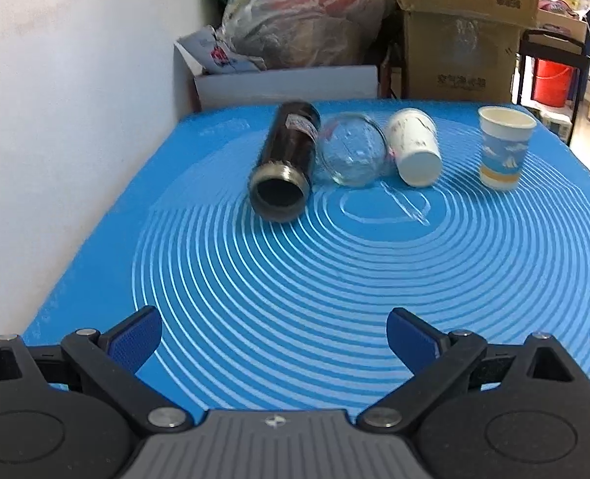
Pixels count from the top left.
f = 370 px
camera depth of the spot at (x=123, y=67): 45.3 cm.
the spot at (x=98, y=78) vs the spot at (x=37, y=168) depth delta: 8.8 cm.
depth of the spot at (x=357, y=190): 40.5 cm.
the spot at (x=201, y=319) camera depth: 28.3 cm.
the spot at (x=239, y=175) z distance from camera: 45.8 cm.
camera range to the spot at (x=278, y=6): 61.7 cm.
